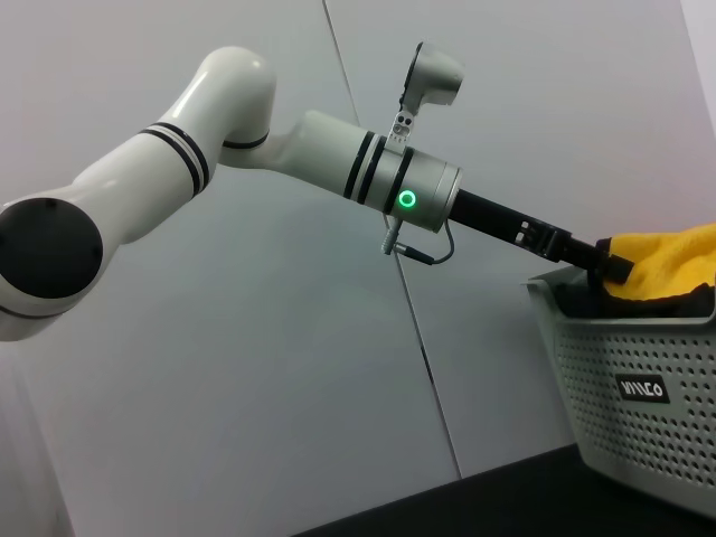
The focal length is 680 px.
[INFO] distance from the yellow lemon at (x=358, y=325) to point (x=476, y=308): no yellow lemon in view
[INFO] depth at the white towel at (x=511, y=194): no white towel visible
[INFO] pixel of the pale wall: (x=335, y=392)
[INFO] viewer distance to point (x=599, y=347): 59.4 centimetres
